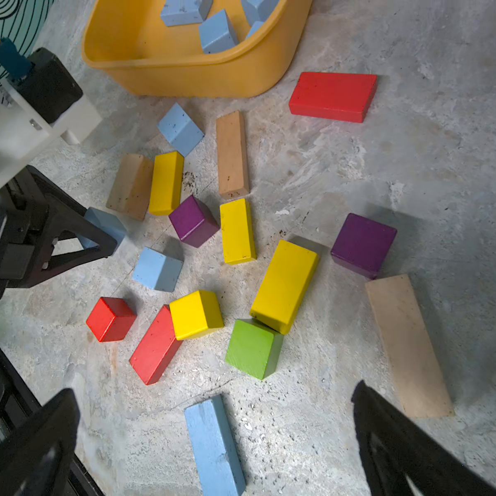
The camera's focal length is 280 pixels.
1. Which side of the gripper, left or right, faces away from the red wooden block at [330, 95] in the camera image? Answer in JSON.
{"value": "left"}
2. To get the long blue brick at [220, 470] sliding away from the red wooden block at [330, 95], which side of it do I hit, right or left, camera view? Answer in JSON.
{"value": "right"}
3. Sweeping your gaze up the frame from its lower edge, which would you notice first, the long blue brick at [220, 470] or the red wooden block at [330, 95]? Answer in JSON.
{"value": "the long blue brick"}
